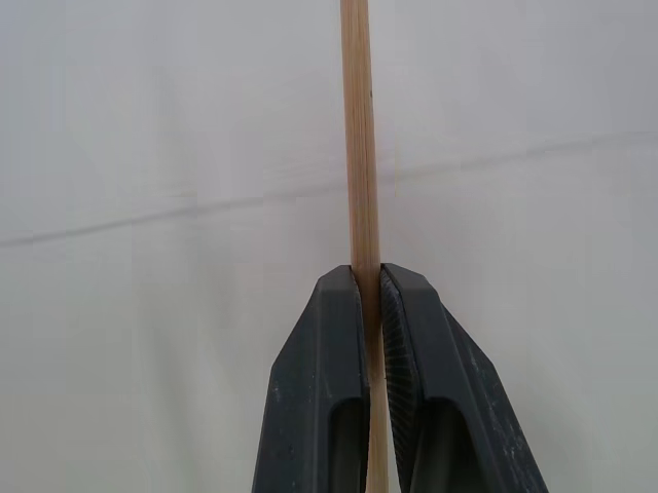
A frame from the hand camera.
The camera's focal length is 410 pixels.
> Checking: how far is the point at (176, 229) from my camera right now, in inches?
6.7 in
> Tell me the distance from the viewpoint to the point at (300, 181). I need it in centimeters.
17.5 cm
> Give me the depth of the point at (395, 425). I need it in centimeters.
7.3 cm
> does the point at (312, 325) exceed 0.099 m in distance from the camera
no
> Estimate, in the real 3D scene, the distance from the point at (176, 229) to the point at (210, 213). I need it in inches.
0.6 in
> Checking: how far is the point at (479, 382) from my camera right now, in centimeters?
6.2 cm
